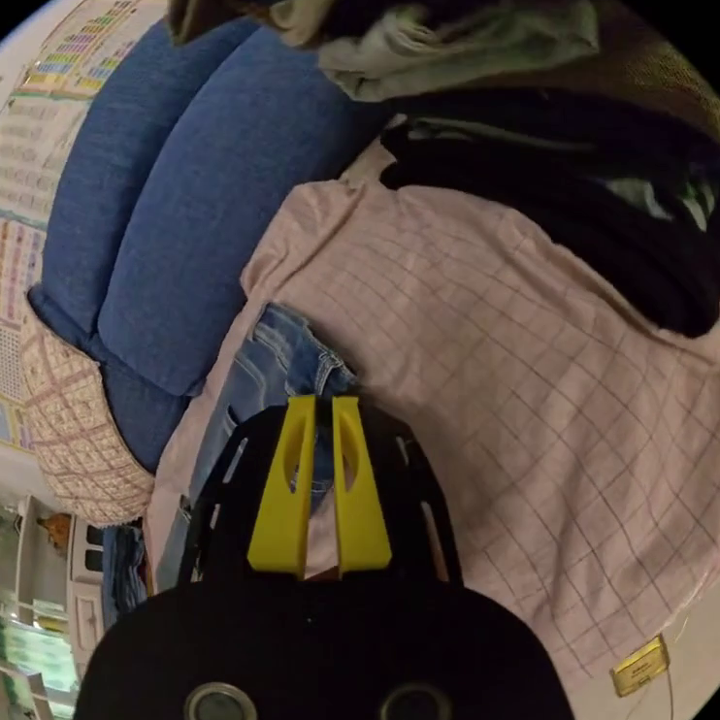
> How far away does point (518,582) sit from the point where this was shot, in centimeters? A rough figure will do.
Point (518,582) sits about 12 cm away.
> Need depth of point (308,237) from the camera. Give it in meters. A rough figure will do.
About 0.46 m from the camera.
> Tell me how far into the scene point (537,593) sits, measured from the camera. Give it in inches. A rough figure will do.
Close to 4 in.
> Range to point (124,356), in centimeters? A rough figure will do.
It's about 59 cm away.
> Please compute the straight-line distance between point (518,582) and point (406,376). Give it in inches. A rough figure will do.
My estimate is 7 in.
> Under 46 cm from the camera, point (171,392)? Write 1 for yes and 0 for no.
0
